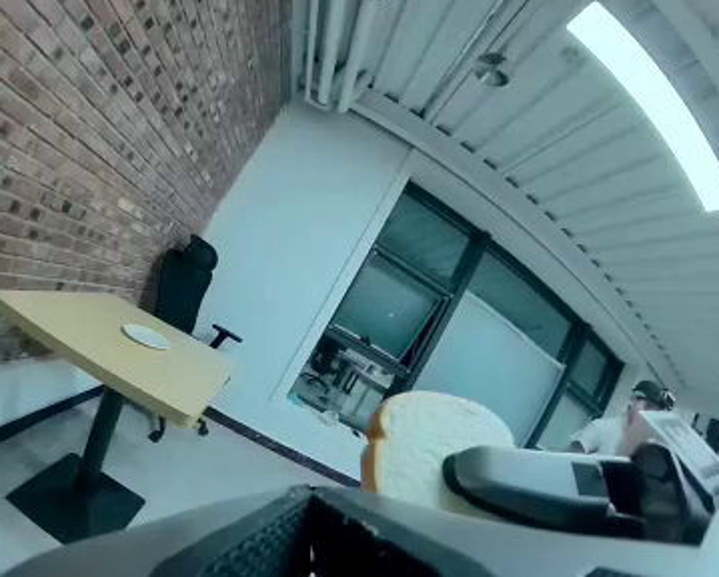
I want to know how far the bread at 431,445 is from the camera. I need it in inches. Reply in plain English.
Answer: In camera coordinates, the bread at 431,445 has a depth of 5.4 in.
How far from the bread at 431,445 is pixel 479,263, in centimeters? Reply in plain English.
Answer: From pixel 479,263 to the bread at 431,445 it is 307.0 cm.
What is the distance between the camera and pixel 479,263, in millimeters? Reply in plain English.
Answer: The camera is separated from pixel 479,263 by 2966 mm.
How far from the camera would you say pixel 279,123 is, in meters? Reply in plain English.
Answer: The depth of pixel 279,123 is 2.286 m.
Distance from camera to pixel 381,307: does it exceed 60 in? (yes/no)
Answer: yes
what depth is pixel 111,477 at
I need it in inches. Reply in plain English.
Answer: Looking through the camera, pixel 111,477 is about 33.9 in away.
